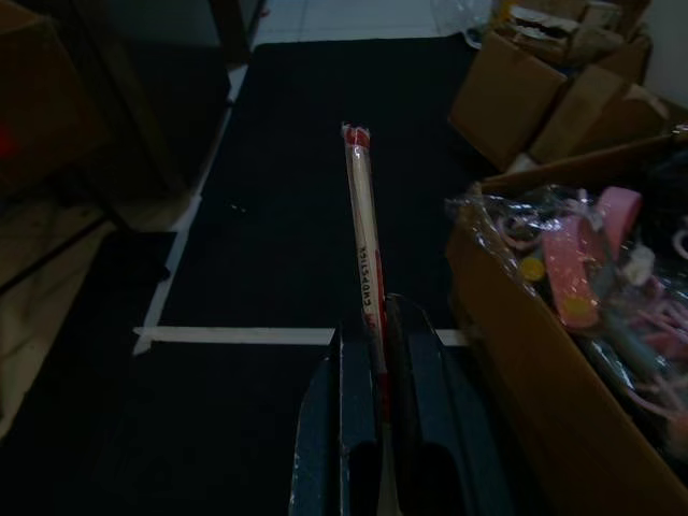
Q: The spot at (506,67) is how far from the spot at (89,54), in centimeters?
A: Looks like 88.5 centimeters.
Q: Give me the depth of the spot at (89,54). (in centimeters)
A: About 86.6 centimeters from the camera.
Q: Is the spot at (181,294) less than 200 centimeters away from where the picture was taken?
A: Yes
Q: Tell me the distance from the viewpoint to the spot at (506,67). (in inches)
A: Estimated at 39.5 inches.
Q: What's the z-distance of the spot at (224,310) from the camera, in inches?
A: 36.7 inches.
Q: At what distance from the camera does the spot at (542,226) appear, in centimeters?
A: Maybe 53.5 centimeters.
